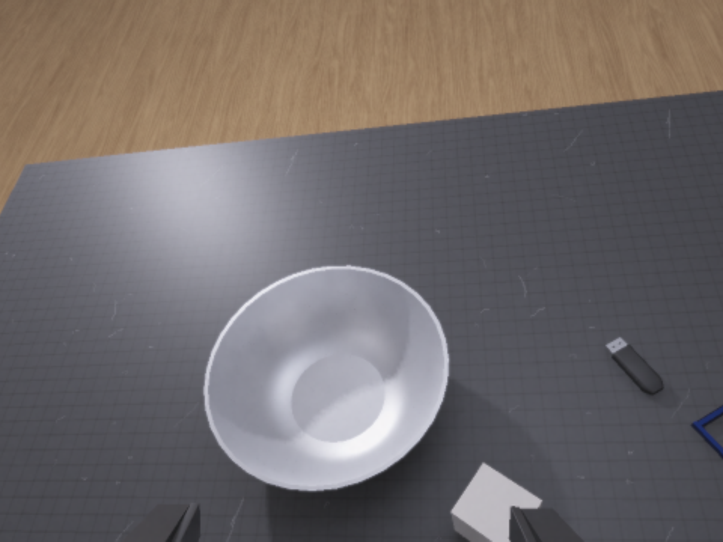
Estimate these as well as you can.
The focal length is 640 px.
Operator: In this picture, how far from the camera is the plug located at 634,366? Roughly is fine.
Robot: The plug located at 634,366 sits about 491 millimeters away.
Operator: What's the distance to the surface at 61,333 from the camera position? Roughly is fine.
Robot: I'd say 622 millimeters.
Operator: Give me the direct distance from the plug located at 634,366 to the bowl located at 326,378. Roughly is fine.
Robot: I get 244 millimeters.
Operator: Report the depth value at the bowl located at 326,378. Roughly is fine.
Robot: Approximately 536 millimeters.
